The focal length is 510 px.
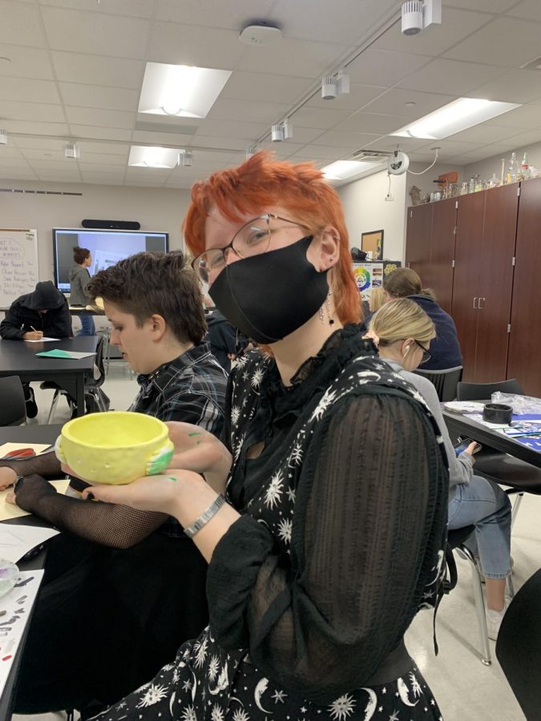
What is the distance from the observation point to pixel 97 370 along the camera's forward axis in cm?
456

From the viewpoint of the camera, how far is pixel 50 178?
26.7ft

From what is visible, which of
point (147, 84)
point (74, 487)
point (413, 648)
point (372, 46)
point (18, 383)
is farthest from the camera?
point (147, 84)

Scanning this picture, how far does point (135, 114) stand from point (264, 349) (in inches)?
186

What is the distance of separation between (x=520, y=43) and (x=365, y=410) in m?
3.92

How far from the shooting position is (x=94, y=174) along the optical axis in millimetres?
7773

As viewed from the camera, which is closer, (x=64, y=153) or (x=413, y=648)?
(x=413, y=648)

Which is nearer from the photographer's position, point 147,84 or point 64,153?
point 147,84

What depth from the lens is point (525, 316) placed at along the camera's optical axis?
511cm

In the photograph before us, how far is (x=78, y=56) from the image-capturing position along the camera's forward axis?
3682 millimetres

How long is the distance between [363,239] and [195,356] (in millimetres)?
6987

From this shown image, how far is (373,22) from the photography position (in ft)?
10.4

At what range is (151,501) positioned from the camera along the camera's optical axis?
66 cm

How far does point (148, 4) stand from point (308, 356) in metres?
3.09

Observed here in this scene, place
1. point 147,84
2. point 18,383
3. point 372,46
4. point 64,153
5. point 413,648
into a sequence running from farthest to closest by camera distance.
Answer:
point 64,153
point 147,84
point 372,46
point 18,383
point 413,648

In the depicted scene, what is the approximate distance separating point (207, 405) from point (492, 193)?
5.10 meters

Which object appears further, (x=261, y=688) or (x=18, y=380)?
(x=18, y=380)

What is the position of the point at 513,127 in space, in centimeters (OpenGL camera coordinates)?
(249, 239, -525)

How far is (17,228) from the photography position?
8398 millimetres

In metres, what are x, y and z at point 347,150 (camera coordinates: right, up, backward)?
(0.94, 2.56, -6.23)

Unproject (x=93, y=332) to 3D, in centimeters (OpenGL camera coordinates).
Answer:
(-274, 44, -792)

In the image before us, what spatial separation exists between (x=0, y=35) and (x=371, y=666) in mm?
4191

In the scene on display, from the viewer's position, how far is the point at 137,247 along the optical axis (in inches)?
347
